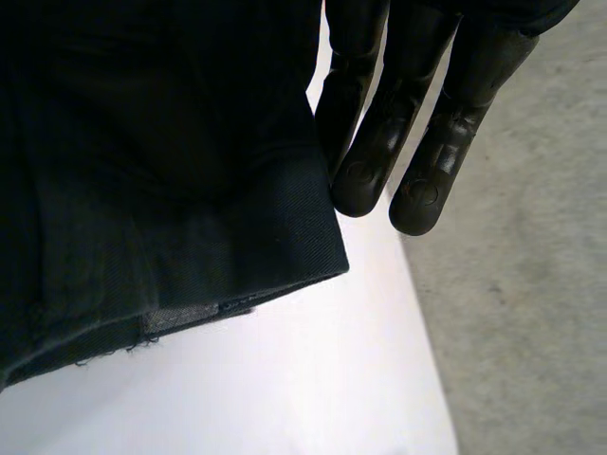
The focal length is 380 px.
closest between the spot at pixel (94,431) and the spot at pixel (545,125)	The spot at pixel (94,431)
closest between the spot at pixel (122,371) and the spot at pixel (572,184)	The spot at pixel (122,371)
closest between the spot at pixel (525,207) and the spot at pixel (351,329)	The spot at pixel (351,329)
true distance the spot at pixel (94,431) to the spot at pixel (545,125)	53.4 cm
